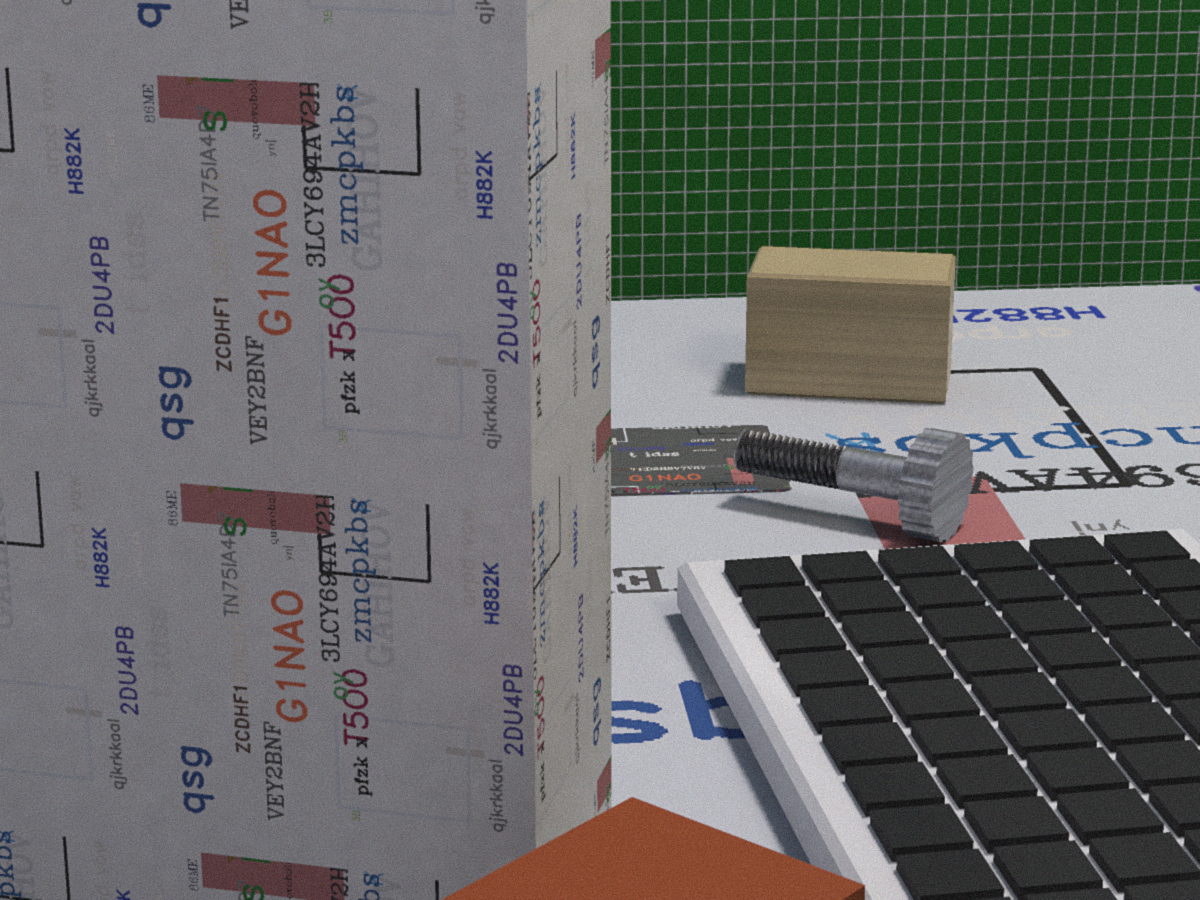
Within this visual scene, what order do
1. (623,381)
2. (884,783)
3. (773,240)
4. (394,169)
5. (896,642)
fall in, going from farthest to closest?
1. (773,240)
2. (623,381)
3. (896,642)
4. (884,783)
5. (394,169)

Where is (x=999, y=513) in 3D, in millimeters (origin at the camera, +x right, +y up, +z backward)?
(107, -17, -741)

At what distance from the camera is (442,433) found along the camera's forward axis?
1.544 ft

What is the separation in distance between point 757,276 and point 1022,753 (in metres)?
0.282

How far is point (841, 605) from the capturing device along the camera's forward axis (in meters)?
0.637

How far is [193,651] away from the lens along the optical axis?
0.496m

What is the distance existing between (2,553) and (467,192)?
0.114 m

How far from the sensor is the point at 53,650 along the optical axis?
1.651 feet

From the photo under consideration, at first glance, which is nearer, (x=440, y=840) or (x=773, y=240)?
(x=440, y=840)

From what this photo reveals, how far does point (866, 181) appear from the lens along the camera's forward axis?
118.9 centimetres

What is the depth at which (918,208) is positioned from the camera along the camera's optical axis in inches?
47.06

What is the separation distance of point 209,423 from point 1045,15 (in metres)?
0.759

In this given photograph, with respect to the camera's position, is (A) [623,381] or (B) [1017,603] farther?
(A) [623,381]

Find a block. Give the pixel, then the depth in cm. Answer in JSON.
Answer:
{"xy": [850, 324], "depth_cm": 82.2}

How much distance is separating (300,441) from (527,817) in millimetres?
78

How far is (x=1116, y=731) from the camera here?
0.574 m

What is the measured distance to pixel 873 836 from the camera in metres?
0.536

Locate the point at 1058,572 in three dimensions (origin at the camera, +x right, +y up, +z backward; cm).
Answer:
(10.8, -2.9, -65.6)
